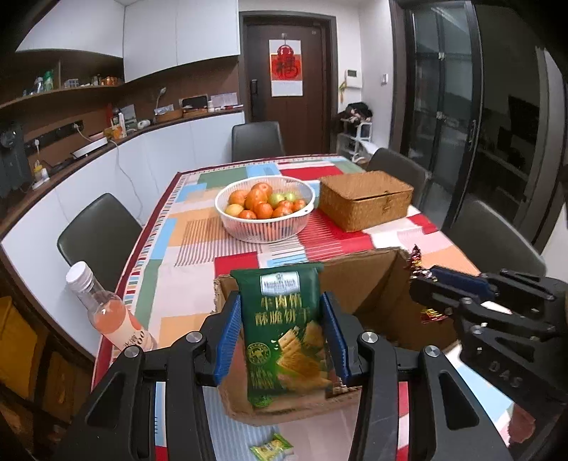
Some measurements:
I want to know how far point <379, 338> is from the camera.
around 7.5 cm
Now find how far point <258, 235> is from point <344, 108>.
around 209.9 cm
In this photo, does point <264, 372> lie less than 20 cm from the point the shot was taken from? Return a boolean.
true
